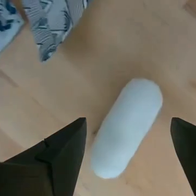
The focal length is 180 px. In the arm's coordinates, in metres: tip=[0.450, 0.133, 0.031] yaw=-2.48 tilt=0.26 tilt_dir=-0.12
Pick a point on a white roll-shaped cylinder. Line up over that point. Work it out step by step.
White roll-shaped cylinder: pixel (124, 128)
Spot straight below the gripper: (136, 118)
Offset right in the image ≈ -0.008 m
Offset up in the image ≈ -0.007 m
Image right, in the arm's axes = (cos(yaw), sin(yaw)) = (cos(-2.48), sin(-2.48)) = (-0.789, -0.614)
Image up, in the arm's axes = (-sin(yaw), cos(yaw)) = (0.614, -0.789)
Move = offset right × image right + offset up × image up = -0.008 × (-0.789, -0.614) + (-0.007) × (0.614, -0.789) = (0.002, 0.010) m
New position = tip + move = (0.450, 0.133) + (0.002, 0.010) = (0.452, 0.143) m
Distance to move = √(0.002² + 0.010²) = 0.010 m
Lined up before moving (within 0.02 m)? 0.010 < 0.02, so yes
